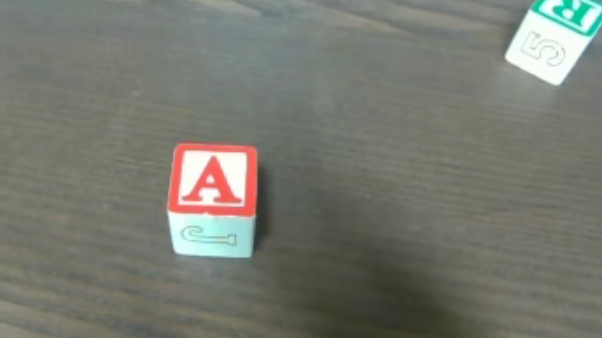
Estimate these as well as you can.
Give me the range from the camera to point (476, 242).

230 mm

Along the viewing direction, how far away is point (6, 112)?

242 mm

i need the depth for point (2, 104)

244 mm

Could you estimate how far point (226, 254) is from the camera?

211 mm

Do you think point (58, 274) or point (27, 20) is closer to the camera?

point (58, 274)

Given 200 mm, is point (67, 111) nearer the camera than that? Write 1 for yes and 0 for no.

0

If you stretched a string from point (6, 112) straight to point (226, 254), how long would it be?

121 mm

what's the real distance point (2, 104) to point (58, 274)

91 mm

